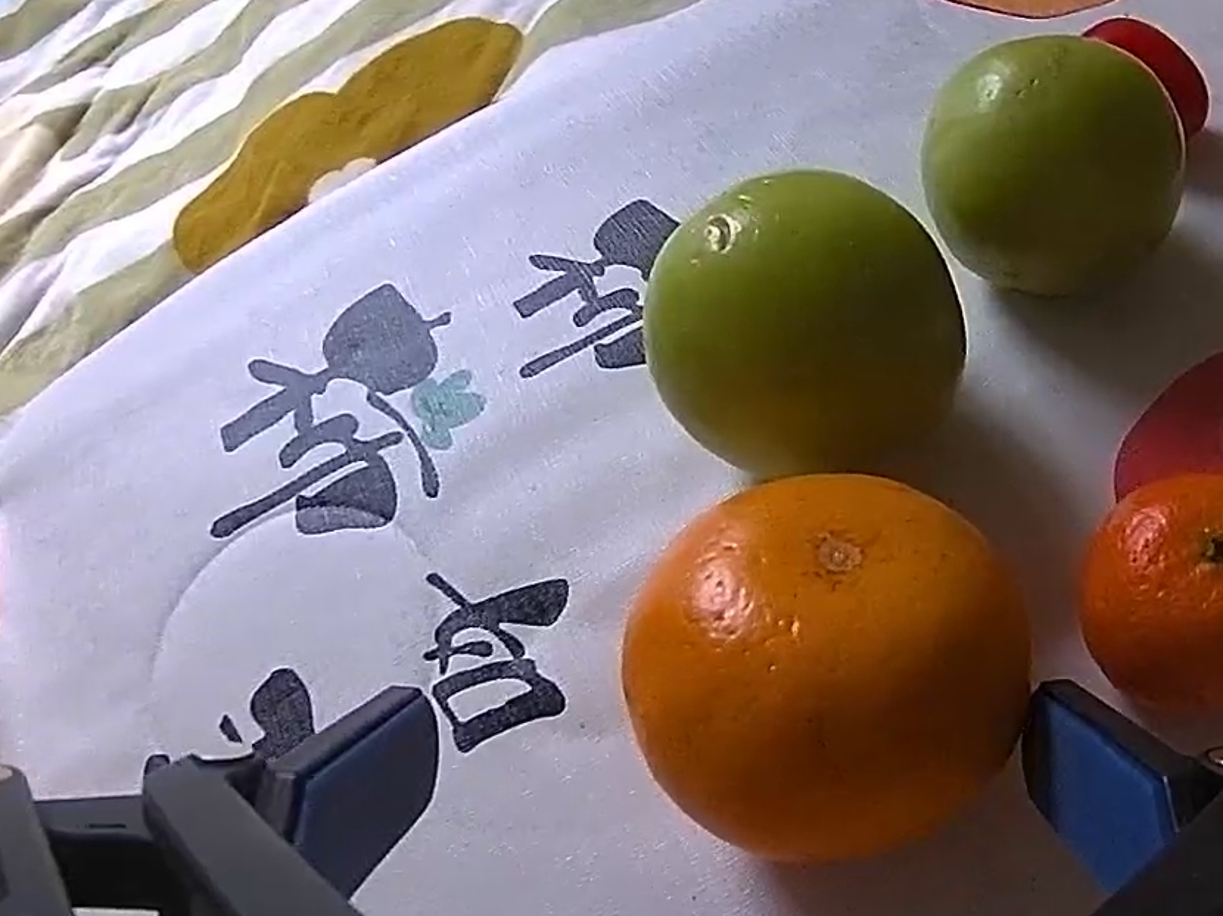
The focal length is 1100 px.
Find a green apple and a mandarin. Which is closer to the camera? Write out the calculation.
Green apple: at (802, 324), depth ≈ 17.8 cm
Mandarin: at (1197, 591), depth ≈ 15.0 cm
Depths: 15.0 < 17.8
Answer: mandarin
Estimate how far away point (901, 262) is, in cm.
18.4
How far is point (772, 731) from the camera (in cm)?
12.9
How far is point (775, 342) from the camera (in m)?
0.177
